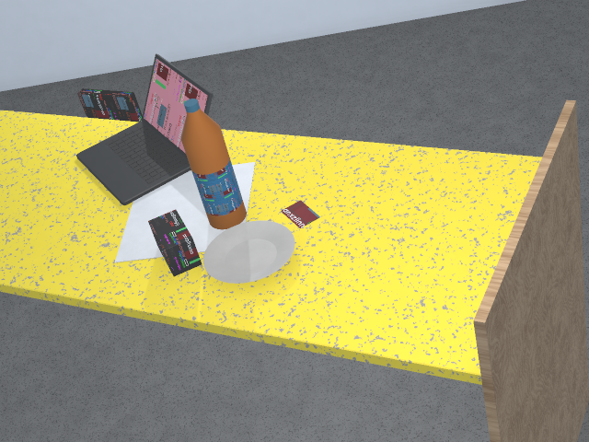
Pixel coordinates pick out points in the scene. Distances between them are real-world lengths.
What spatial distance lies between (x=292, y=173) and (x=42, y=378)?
51.14 inches

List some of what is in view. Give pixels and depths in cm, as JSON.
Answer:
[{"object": "plate", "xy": [248, 251], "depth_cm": 216.7}, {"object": "box", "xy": [175, 242], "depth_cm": 212.7}]

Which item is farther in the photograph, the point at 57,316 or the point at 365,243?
the point at 57,316

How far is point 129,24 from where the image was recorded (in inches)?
179.31

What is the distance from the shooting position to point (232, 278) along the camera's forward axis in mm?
2095

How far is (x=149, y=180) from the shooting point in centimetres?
244.7

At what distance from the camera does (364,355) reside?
73.96 inches

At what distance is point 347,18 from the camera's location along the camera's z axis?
450.2 centimetres

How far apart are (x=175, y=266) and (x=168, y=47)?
2652 mm

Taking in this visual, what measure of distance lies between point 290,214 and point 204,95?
1.288 ft

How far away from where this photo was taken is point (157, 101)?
260.8cm

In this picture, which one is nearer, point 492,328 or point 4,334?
point 492,328

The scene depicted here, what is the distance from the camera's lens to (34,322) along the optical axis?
3.415 m

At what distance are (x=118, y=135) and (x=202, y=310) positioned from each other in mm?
766

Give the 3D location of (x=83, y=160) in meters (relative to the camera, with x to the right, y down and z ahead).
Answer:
(-0.544, -0.155, 2.586)

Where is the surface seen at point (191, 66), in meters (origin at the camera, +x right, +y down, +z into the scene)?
(-0.469, -0.704, 4.591)

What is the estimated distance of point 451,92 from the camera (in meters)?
3.973

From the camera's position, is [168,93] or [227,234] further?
[168,93]
